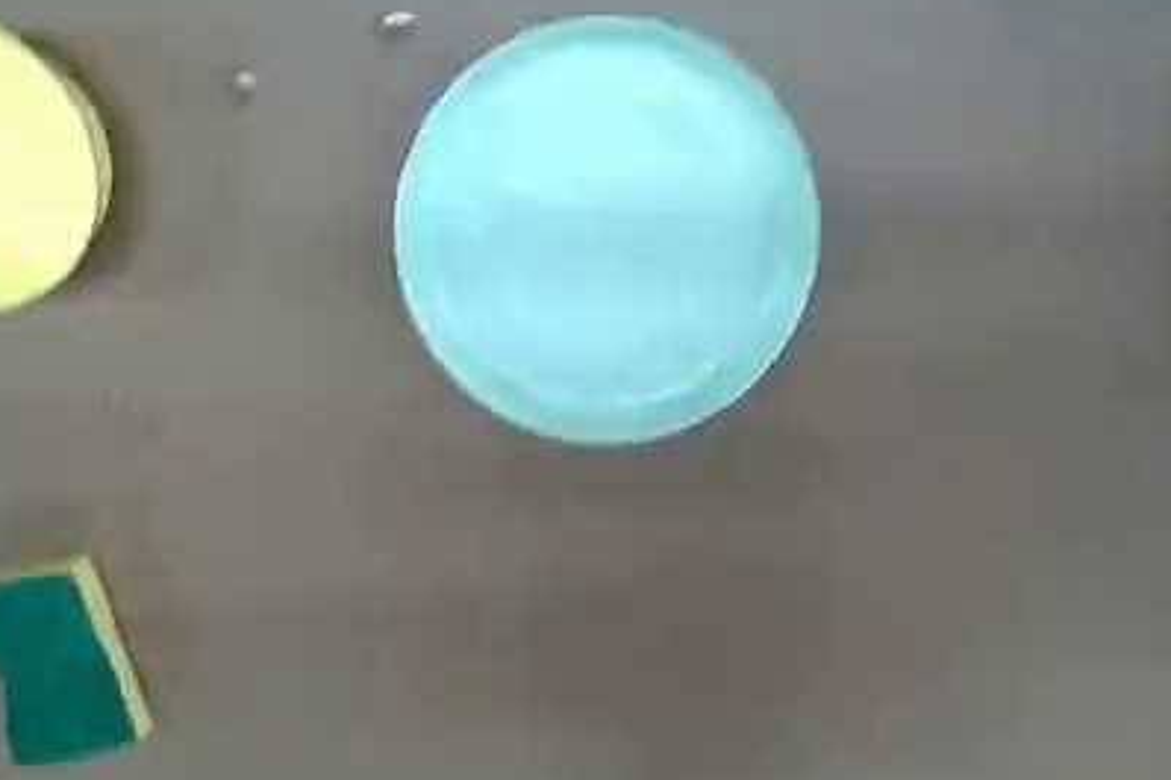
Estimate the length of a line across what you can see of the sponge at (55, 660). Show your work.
Physical size ≈ 6.4 cm
Edge pixels: (2, 680), (119, 638)
Size in the image = √((119 - 2)² + (680 - 638)²) = 124 px
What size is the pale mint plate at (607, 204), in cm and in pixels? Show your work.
Physical size ≈ 18.4 cm
Edge pixels: (395, 231), (819, 231)
Size in the image = 819 - 395 = 424 px
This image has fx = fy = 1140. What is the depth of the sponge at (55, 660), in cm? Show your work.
Depth = focal length × physical size / size in the image = 1140 × 6.4 / 124 = 58.8 cm
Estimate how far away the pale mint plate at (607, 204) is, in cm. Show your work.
Depth = focal length × physical size / size in the image = 1140 × 18.4 / 424 = 49.5 cm
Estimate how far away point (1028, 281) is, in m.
0.52
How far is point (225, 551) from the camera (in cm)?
57.4
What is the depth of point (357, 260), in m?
0.52
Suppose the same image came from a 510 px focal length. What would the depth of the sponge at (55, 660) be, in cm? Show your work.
Depth = focal length × physical size / size in the image = 510 × 6.4 / 124 = 26.3 cm
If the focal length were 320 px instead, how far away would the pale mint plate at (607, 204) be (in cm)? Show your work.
Depth = focal length × physical size / size in the image = 320 × 18.4 / 424 = 13.9 cm
